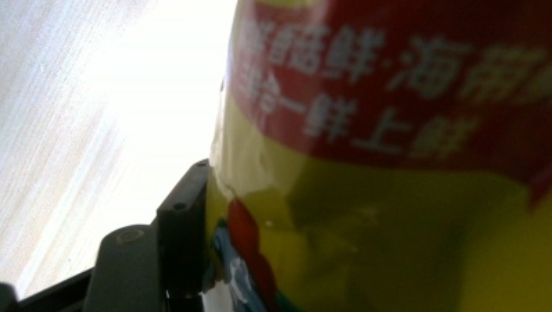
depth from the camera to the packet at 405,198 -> 5.2 centimetres
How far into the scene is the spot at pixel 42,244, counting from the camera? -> 19.6 centimetres
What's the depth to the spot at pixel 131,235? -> 8.3 centimetres
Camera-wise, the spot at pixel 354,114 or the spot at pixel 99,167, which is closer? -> the spot at pixel 354,114
